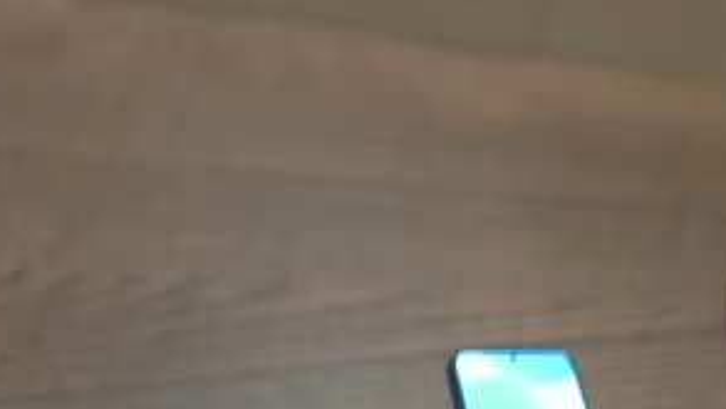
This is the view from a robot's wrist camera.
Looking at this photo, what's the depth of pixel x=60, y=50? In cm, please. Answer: 55.4
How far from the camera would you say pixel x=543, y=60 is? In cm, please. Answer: 67.8
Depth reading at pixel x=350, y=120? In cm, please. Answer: 57.5
